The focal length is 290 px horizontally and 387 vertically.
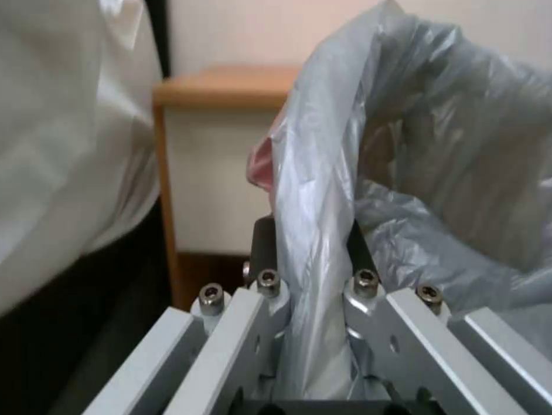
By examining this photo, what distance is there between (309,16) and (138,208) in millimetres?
443

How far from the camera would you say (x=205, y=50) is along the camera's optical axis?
1.987ft

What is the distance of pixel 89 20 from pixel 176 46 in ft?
1.568

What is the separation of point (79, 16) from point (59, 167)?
7.6 centimetres

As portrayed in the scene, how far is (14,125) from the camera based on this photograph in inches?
6.25

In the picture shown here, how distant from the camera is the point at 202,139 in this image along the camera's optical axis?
1.060ft

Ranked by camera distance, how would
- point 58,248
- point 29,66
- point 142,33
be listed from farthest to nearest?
point 142,33, point 58,248, point 29,66

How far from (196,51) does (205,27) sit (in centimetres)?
4.3

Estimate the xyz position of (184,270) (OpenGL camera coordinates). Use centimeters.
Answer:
(-13.2, -6.8, -41.3)

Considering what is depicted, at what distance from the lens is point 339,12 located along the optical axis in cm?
57.4

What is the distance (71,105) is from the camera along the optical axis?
0.188m

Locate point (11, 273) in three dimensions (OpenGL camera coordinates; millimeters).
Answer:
(-166, -31, -177)

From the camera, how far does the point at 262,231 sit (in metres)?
0.127

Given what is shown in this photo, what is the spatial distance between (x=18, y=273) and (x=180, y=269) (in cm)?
22.1

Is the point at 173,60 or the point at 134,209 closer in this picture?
the point at 134,209

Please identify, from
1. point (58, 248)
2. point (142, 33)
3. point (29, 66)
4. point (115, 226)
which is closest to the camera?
point (29, 66)

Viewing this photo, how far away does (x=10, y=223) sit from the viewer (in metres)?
0.172

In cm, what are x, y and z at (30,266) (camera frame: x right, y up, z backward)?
(-17.0, -3.1, -19.5)

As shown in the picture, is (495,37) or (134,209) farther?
(495,37)

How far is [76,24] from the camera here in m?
0.166

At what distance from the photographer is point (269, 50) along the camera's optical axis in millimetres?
600

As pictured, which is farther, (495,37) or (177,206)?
(495,37)

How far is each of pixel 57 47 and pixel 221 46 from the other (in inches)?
18.66
